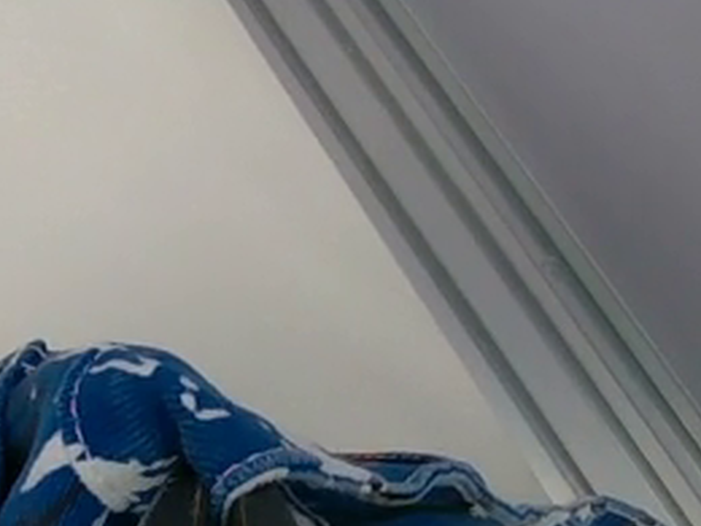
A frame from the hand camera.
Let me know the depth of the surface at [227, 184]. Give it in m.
About 0.513 m
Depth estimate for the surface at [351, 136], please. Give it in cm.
About 54.3 cm
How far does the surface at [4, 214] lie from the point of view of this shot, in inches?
About 19.6 in
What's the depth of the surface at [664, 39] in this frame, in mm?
About 438 mm
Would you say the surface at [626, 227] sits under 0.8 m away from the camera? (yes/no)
Yes
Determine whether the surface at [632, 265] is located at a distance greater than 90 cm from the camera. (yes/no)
No
